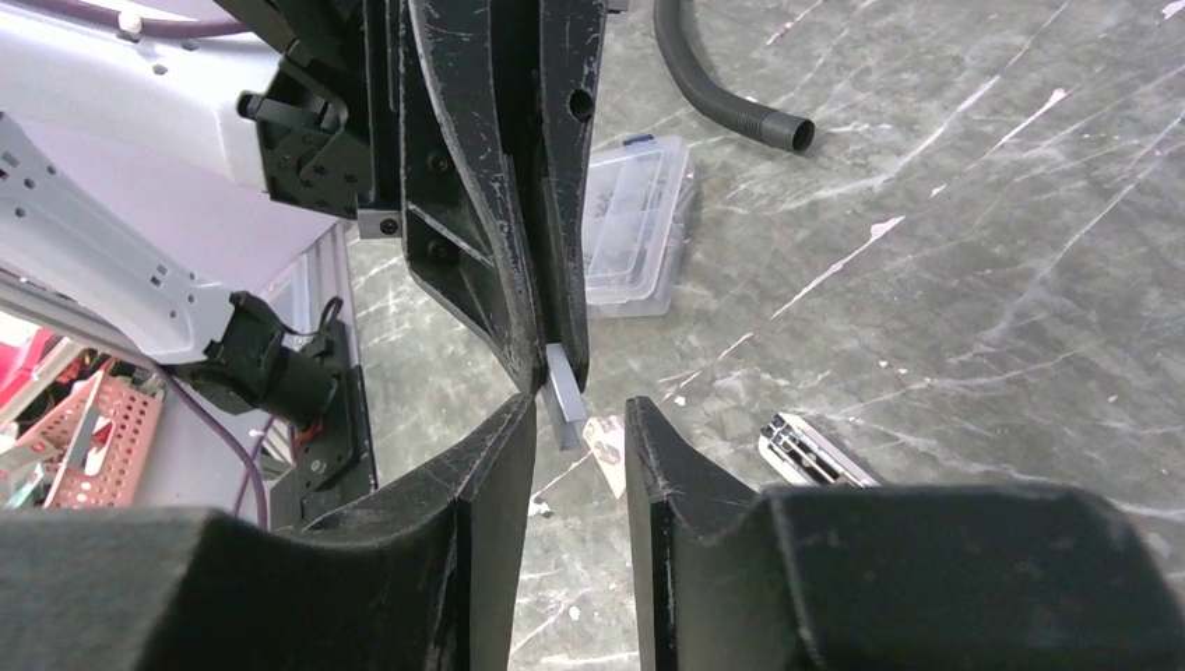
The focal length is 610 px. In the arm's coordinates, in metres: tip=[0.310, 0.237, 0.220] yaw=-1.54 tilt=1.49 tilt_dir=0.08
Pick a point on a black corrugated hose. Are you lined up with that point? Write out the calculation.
Black corrugated hose: pixel (772, 126)
Going straight down, the gripper lands at: (579, 408)
Gap right in the image ≈ 0.037 m
Gap up in the image ≈ 0.296 m
Image right, in the arm's axes = (cos(yaw), sin(yaw)) = (cos(-1.54), sin(-1.54)) = (0.031, -1.000)
Image up, in the arm's axes = (-sin(yaw), cos(yaw)) = (1.000, 0.031)
Move = gap right · image right + gap up · image up = 0.037 · (0.031, -1.000) + 0.296 · (1.000, 0.031) = (0.297, -0.028) m
Target = tip + move = (0.310, 0.237) + (0.297, -0.028) = (0.607, 0.209) m
Distance to move = √(0.297² + (-0.028)²) = 0.298 m
Lined up (within 0.02 m)? 0.298 ≥ 0.02, so no
